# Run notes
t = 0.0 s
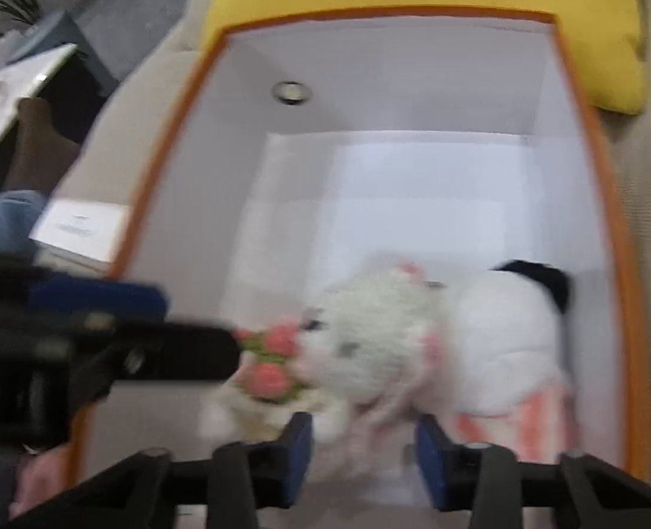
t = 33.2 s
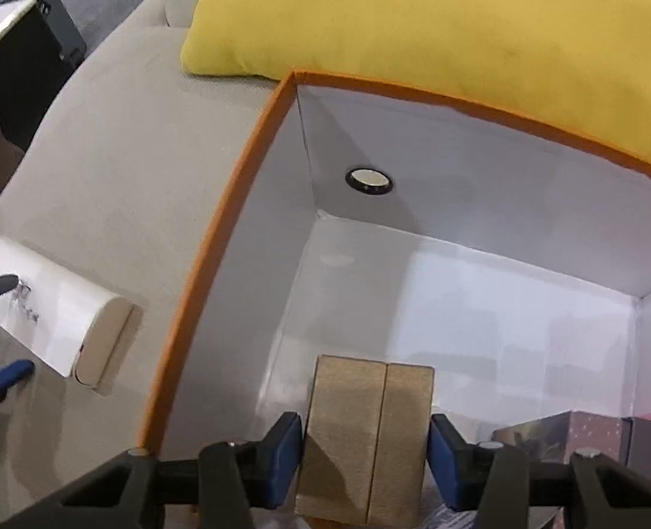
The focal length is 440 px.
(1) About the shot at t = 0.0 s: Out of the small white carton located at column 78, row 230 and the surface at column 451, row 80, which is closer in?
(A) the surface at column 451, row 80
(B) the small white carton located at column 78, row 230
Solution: A
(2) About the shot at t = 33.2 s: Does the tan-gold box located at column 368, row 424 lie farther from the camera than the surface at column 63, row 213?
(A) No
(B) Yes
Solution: A
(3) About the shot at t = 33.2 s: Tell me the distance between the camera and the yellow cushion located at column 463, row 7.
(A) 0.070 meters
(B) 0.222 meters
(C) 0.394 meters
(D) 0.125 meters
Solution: B
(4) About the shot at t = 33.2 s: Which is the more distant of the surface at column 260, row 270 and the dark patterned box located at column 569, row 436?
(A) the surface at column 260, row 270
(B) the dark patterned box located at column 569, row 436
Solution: A
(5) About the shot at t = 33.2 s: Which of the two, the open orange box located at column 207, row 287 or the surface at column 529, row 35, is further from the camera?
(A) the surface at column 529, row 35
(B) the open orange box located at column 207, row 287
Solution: A
